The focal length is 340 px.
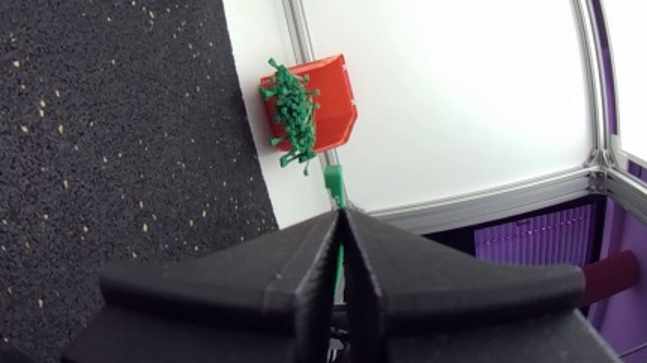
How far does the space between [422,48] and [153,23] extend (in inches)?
25.10

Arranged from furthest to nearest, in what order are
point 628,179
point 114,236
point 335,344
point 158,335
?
point 628,179 → point 335,344 → point 114,236 → point 158,335

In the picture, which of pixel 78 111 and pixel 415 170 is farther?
pixel 415 170

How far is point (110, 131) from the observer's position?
9.20 inches

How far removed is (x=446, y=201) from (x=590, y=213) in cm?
253.0

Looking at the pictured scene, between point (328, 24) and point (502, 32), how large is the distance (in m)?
0.437

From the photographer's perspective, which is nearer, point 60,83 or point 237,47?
point 60,83

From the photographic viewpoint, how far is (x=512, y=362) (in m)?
0.033

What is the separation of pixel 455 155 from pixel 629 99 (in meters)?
0.486

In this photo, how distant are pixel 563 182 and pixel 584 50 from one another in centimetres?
35.7

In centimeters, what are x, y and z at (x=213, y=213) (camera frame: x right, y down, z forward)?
(-12.2, 3.9, 36.8)

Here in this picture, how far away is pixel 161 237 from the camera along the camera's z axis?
28.0cm

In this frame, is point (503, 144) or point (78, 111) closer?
point (78, 111)

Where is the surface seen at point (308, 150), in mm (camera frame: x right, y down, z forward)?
(-22, -44, 486)

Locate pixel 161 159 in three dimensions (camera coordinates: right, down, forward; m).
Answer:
(-0.152, -0.016, 0.295)

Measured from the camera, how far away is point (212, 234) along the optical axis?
35.8cm

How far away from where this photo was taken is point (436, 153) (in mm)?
827

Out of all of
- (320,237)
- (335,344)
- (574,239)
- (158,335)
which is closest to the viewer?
(158,335)

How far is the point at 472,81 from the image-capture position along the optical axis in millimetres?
746

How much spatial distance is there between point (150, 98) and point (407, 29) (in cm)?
64.8

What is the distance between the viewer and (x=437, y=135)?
2.658 ft

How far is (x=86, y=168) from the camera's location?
0.208 meters

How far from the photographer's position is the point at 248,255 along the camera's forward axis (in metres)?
0.060
